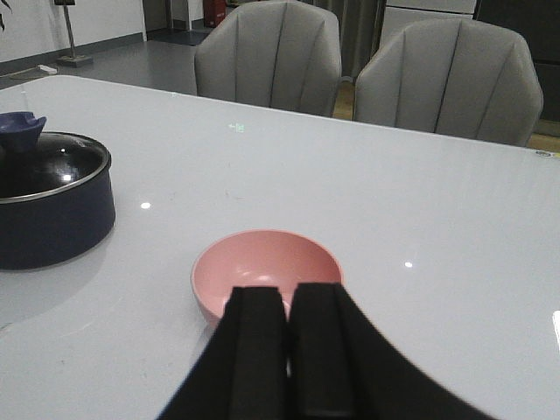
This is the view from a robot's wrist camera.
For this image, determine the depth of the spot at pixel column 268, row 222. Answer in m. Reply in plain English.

The spot at pixel column 268, row 222 appears at a camera distance of 0.561 metres.

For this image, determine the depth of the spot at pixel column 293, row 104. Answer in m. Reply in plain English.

The spot at pixel column 293, row 104 appears at a camera distance of 1.400 metres.

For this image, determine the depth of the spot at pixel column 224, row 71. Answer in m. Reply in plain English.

The spot at pixel column 224, row 71 appears at a camera distance of 1.397 metres.

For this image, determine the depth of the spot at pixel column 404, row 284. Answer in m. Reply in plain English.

The spot at pixel column 404, row 284 appears at a camera distance of 0.467 metres.

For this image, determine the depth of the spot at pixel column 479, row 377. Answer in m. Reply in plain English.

The spot at pixel column 479, row 377 appears at a camera distance of 0.369 metres.

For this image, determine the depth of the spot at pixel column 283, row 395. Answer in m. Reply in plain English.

The spot at pixel column 283, row 395 appears at a camera distance of 0.078 metres.

